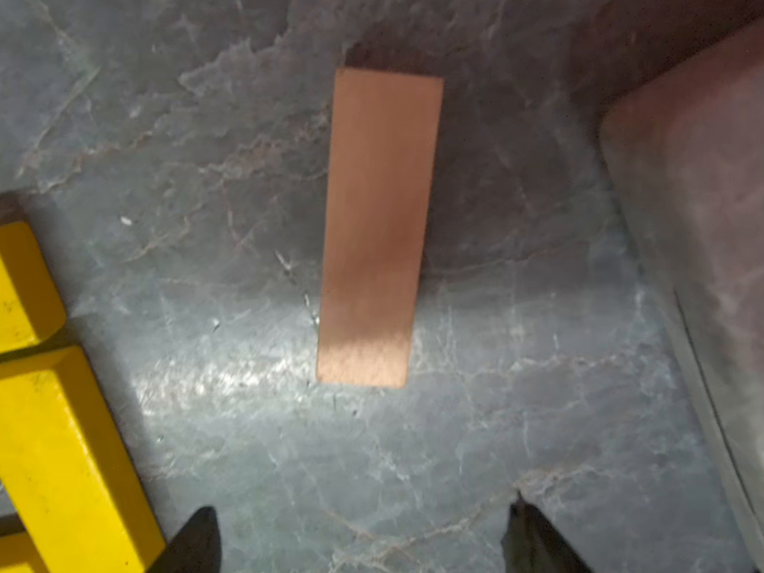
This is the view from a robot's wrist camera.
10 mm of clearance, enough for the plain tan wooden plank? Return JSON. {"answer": false}
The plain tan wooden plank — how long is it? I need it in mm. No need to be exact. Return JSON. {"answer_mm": 75}
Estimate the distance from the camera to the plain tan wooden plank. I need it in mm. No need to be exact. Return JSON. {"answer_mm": 112}
